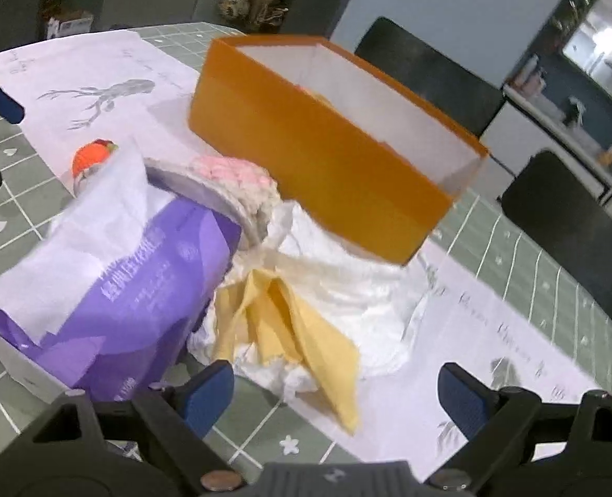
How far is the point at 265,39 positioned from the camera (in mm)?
425

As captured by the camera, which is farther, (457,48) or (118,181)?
(457,48)

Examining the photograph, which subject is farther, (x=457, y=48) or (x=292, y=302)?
(x=457, y=48)

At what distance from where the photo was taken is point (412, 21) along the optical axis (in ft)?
5.594

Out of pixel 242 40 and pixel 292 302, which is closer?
pixel 292 302

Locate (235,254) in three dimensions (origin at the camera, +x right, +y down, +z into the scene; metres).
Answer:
(-0.051, 0.004, 0.282)

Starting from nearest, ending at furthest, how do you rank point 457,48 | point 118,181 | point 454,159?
point 118,181
point 454,159
point 457,48

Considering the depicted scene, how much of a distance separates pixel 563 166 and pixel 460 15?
1.376m

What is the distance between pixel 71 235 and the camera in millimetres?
174

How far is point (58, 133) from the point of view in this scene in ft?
1.159

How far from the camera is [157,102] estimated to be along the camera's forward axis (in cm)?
45.5

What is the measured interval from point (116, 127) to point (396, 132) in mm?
362

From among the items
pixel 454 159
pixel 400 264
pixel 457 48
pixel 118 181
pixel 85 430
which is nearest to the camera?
pixel 85 430

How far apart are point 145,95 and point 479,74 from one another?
1.719 m

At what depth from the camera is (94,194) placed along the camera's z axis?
0.185 metres

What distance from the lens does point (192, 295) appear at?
0.206 m

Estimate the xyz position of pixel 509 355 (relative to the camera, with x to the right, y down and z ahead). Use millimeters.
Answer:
(227, 119, 383)

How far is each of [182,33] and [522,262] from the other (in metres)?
0.739

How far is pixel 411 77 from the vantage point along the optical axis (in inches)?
38.22

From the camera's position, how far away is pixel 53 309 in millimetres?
153

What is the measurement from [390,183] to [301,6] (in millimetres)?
3173

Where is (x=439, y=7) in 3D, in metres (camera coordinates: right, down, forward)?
(0.632, -1.222, 1.593)

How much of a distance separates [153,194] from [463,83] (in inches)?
37.61
